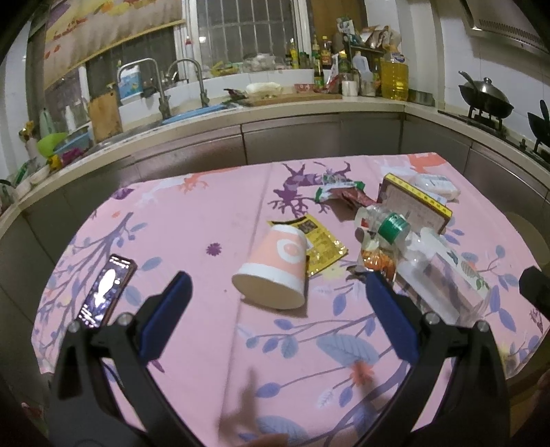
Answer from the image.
width check, the pink paper cup @ (272,280) vs 3 centimeters: is it wider
Answer: yes
Which lies at the greater depth: the yellow wrapper @ (325,249) or the pink paper cup @ (272,280)?
Answer: the yellow wrapper
